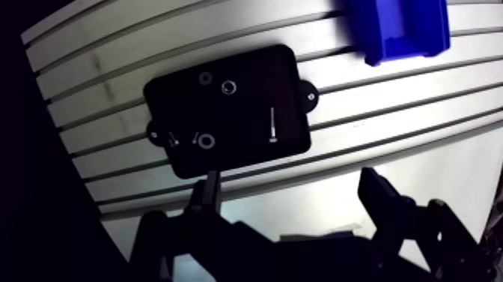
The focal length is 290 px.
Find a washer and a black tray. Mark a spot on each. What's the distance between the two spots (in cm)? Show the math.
Washer: at (204, 139), depth ≈ 39.9 cm
Black tray: at (247, 112), depth ≈ 38.1 cm
Gap in the image plane ≈ 6.9 cm
Depth gap = 39.9 - 38.1 = 1.8 cm
Distance = sqrt(gap in the image plane^2 + depth gap^2) = sqrt(6.9^2 + 1.8^2) = 7.1 cm
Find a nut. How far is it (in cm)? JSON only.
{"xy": [229, 88], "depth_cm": 36.5}
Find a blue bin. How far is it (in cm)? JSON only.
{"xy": [397, 31], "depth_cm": 32.8}
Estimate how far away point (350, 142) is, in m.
0.405
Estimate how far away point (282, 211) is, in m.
0.448
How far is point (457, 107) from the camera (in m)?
0.374
